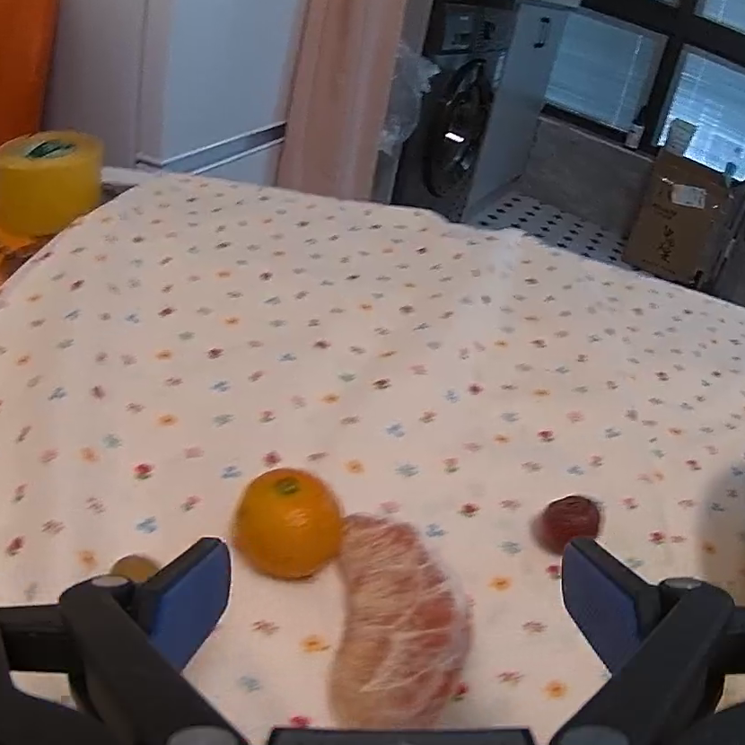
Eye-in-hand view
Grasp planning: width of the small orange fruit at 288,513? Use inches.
1.5 inches

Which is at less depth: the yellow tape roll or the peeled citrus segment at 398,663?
The peeled citrus segment

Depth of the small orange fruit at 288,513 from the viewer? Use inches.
8.9 inches

